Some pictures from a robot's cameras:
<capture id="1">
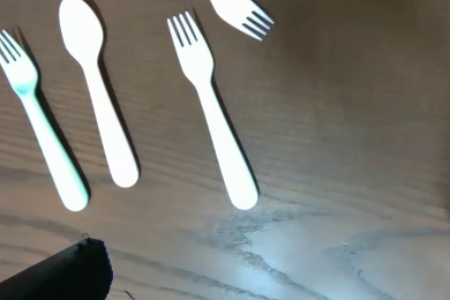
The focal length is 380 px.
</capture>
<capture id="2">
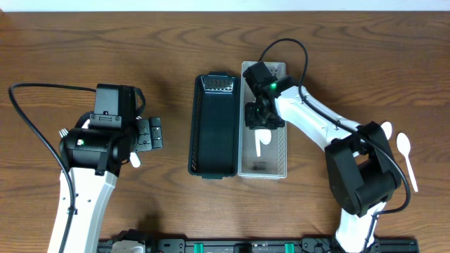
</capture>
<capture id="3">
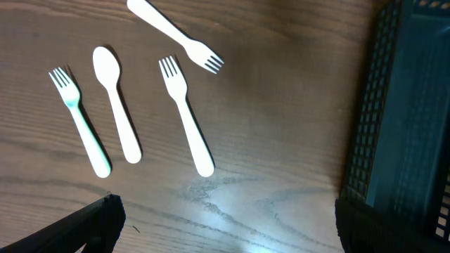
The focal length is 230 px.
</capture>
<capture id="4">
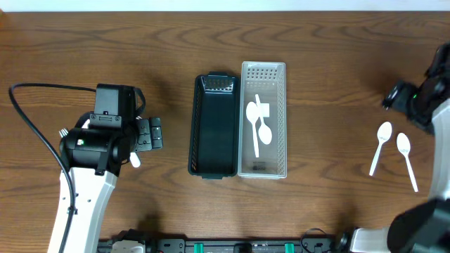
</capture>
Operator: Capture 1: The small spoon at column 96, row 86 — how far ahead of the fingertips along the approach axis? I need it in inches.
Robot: Approx. 8.7 inches
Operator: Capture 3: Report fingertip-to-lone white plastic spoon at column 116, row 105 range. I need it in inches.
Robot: Approx. 10.6 inches
